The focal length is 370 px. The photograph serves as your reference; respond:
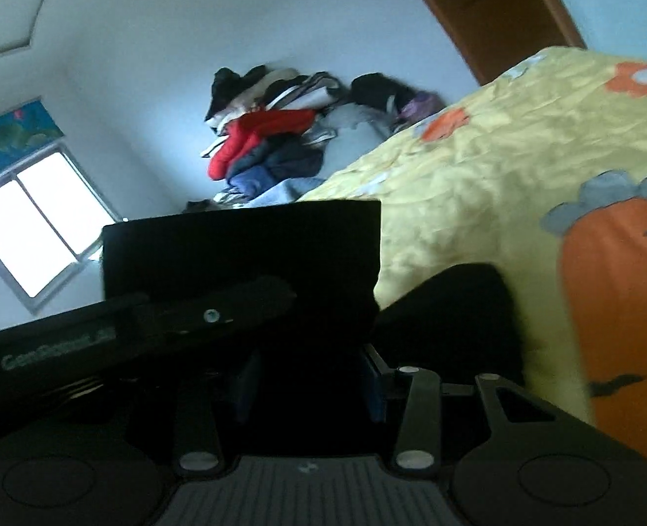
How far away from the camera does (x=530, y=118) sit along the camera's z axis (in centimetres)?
34.2

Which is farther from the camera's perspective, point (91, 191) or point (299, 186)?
point (91, 191)

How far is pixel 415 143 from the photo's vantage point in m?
0.56

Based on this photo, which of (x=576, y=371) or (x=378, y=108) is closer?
(x=576, y=371)

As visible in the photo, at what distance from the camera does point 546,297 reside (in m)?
0.18

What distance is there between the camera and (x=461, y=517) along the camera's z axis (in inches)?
1.65

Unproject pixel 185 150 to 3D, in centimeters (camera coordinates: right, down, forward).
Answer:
(-114.5, -94.1, 282.7)

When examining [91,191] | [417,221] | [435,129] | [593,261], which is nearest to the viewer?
[593,261]

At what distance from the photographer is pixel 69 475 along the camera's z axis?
43 mm

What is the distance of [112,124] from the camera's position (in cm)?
279.6

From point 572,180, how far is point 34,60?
146.73 inches

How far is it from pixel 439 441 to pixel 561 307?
0.477 feet

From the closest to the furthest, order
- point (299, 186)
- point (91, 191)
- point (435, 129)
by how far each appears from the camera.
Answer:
1. point (435, 129)
2. point (299, 186)
3. point (91, 191)

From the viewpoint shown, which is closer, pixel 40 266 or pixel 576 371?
pixel 576 371

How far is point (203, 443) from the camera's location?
0.06 metres

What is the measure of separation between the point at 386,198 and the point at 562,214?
0.26 meters

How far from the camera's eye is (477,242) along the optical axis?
0.848 feet

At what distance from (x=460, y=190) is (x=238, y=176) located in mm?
1818

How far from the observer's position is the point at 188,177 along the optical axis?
117.03 inches

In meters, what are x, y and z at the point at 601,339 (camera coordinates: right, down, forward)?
(0.130, 0.035, 0.133)

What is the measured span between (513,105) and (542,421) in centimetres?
45.4

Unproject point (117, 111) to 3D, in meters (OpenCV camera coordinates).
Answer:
(-1.810, -1.358, 2.709)

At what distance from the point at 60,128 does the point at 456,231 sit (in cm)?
345.0
